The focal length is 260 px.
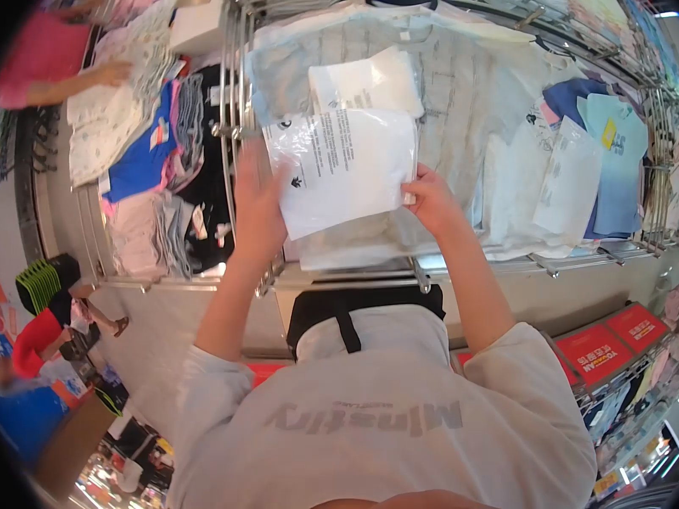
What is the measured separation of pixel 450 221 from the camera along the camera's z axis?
1.284 feet

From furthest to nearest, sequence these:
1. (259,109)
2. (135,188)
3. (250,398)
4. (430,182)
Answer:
(135,188) > (259,109) > (430,182) > (250,398)

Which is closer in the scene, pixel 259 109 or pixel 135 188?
pixel 259 109

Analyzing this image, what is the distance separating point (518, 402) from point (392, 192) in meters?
0.352

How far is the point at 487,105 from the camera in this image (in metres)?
0.458

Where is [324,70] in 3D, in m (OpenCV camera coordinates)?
(-0.040, -0.421, 0.490)

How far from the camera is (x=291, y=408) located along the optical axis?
0.292 meters

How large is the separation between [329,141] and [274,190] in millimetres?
108

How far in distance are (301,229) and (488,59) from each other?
1.861 feet

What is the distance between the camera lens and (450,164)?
22.01 inches

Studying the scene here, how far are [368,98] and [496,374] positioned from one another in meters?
0.592

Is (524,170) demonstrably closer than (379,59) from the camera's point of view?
No

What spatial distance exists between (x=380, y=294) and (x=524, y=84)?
26.34 inches

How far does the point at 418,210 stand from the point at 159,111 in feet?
2.152

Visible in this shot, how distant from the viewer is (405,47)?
43.8 centimetres

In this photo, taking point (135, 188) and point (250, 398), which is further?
point (135, 188)

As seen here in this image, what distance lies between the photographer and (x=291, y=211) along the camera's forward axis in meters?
0.357

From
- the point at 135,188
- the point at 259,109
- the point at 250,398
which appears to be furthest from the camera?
the point at 135,188

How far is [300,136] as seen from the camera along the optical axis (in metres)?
0.336

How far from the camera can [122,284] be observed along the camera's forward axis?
2.153ft

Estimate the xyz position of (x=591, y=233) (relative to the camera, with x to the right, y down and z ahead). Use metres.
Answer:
(0.780, -0.062, 0.522)

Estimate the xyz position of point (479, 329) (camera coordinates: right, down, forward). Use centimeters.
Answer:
(23.6, 12.8, 38.3)

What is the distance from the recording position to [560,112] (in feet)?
1.439
